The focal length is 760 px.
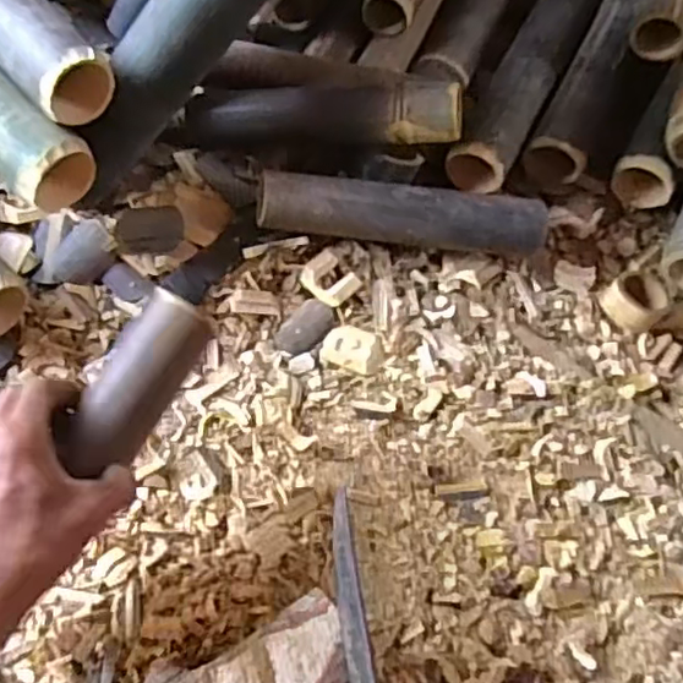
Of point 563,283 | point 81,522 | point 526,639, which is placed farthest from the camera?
point 563,283

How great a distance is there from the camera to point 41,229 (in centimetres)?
68.2

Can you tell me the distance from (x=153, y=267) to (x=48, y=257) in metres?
0.097

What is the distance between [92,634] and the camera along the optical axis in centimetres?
55.9

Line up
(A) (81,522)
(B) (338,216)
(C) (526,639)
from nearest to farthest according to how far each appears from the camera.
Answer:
(A) (81,522) < (C) (526,639) < (B) (338,216)

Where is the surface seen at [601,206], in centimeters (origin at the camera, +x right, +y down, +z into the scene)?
(26.6, -14.2, 80.7)

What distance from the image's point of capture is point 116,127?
67.5cm

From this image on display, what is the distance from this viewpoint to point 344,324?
0.699m

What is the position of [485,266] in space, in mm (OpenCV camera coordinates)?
(138, -75, 754)

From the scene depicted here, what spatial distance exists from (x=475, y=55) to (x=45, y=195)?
0.480m

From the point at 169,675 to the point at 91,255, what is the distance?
0.351 meters

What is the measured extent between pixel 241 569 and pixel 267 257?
0.275 meters

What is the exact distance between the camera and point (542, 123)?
773mm

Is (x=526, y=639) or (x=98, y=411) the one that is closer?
(x=98, y=411)

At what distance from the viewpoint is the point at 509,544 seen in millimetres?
654

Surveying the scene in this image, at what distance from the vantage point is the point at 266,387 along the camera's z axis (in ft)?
2.190

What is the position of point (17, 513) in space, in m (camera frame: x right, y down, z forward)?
(-0.185, 0.098, 0.428)

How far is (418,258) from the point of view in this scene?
739mm

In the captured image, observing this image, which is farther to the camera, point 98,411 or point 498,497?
point 498,497

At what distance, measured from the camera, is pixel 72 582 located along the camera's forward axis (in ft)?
1.879

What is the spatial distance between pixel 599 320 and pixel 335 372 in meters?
0.262

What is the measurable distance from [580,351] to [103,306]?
0.441m
